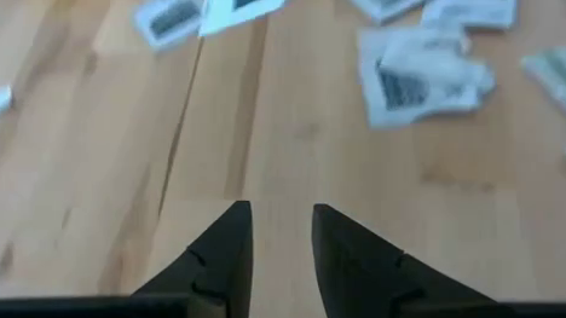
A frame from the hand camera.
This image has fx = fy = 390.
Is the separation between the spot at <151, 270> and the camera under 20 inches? Yep.
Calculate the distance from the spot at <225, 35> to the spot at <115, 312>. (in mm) 250 millimetres.
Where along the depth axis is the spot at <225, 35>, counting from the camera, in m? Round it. 0.26 metres.
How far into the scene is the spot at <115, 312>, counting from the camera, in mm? 34 millimetres.
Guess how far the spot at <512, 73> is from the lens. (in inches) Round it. 9 inches.
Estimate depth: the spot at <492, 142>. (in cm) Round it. 20 centimetres.
